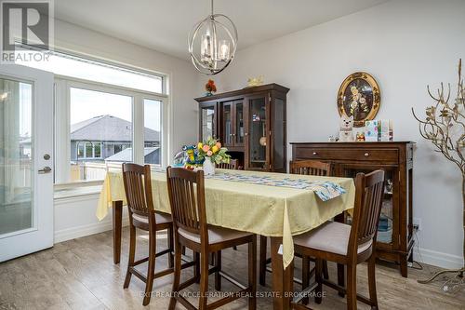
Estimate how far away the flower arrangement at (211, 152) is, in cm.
234.4
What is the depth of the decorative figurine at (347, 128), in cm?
287.3
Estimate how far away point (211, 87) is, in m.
4.12
